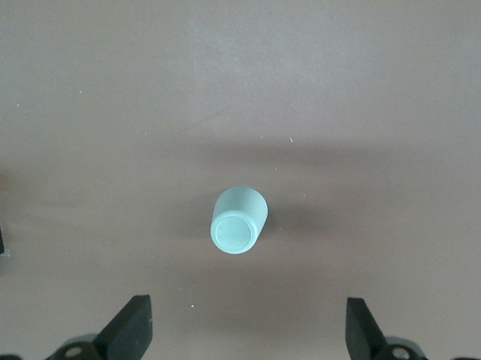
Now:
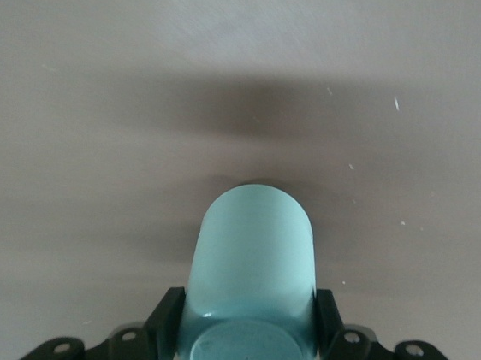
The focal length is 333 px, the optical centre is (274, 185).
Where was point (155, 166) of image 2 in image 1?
[187, 172]
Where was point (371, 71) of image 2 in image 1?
[277, 125]
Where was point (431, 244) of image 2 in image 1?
[321, 205]
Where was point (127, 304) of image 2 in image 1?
[172, 245]
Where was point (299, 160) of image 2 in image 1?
[251, 166]
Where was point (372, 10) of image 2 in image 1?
[274, 102]
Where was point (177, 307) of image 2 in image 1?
on the gripper
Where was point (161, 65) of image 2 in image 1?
[189, 128]
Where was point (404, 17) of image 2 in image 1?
[287, 103]
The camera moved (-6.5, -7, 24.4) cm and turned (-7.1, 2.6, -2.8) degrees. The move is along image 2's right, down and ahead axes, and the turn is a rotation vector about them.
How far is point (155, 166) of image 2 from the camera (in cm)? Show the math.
Match in image 1: (187, 172)
Lens distortion: small
Corrected for the turn = (187, 172) rotated by (7.1, -2.6, 2.8) degrees = (171, 125)
Disparity in y = 125 − 166 = -41 px
Pixels from centre = 125 − 185 = -60 px
Depth = (focal length × move down − pixels from centre × move ahead) / disparity = (333 × (-7) − (-60) × 24.4) / (-41) = (-2331 − (-1464)) / (-41) = -867 / (-41) = 21.1 cm
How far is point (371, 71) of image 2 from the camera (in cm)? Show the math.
Match in image 1: (277, 125)
Lens distortion: small
Corrected for the turn = (277, 125) rotated by (7.1, -2.6, 2.8) degrees = (266, 81)
Disparity in x = 266 − 371 = -105 px
Pixels from centre = 266 − 274 = -8 px
Depth = (focal length × move right − pixels from centre × move ahead) / disparity = (333 × (-6.5) − (-8) × 24.4) / (-105) = (-2164.5 − (-195.2)) / (-105) = -1969.3 / (-105) = 18.8 cm
